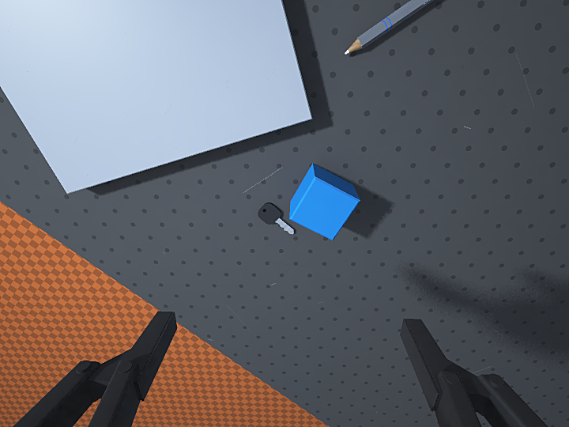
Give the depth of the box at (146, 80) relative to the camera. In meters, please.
I'd say 0.241 m.

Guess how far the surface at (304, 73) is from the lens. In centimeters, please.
Close to 25.4 cm.

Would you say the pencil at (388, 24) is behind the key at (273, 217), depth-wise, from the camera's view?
no

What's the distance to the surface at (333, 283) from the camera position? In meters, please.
About 0.340 m.

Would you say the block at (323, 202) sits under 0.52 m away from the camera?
yes

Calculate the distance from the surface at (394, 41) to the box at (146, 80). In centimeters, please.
About 20.0 cm apart.

